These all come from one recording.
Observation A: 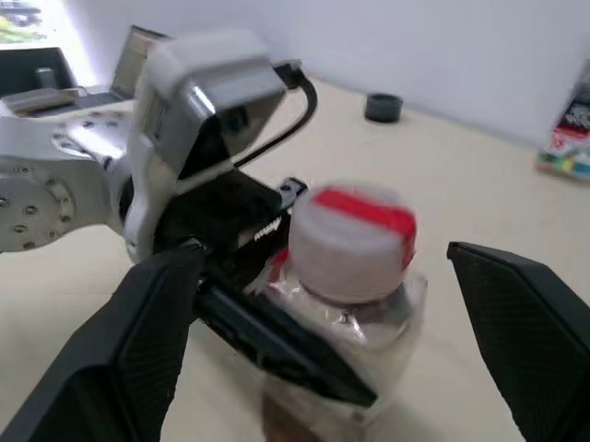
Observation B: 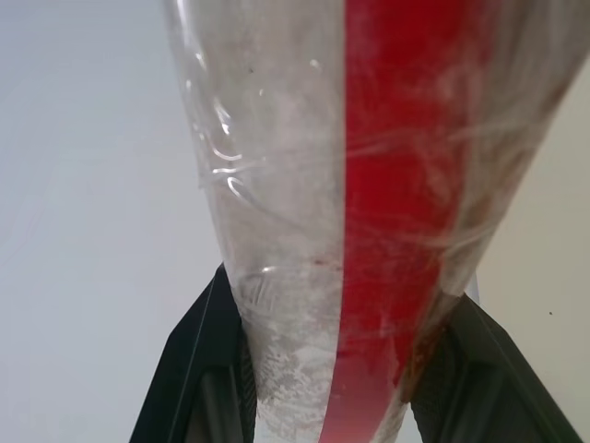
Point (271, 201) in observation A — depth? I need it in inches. approximately 7 inches
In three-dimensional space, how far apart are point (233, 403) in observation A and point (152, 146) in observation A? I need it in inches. approximately 7 inches
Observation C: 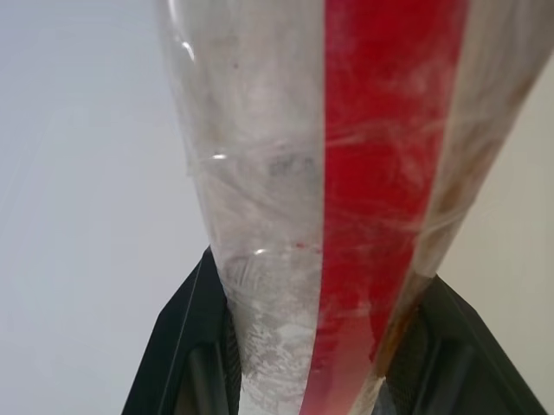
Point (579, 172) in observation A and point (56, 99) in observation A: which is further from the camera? point (56, 99) in observation A
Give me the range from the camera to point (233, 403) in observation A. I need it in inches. approximately 9 inches
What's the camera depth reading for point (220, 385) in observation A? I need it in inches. approximately 10 inches
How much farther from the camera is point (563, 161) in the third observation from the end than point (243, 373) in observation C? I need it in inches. 17 inches
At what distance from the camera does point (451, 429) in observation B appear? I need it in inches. approximately 3 inches
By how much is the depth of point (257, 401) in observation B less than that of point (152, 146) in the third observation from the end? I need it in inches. 3 inches
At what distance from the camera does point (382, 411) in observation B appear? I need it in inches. approximately 3 inches
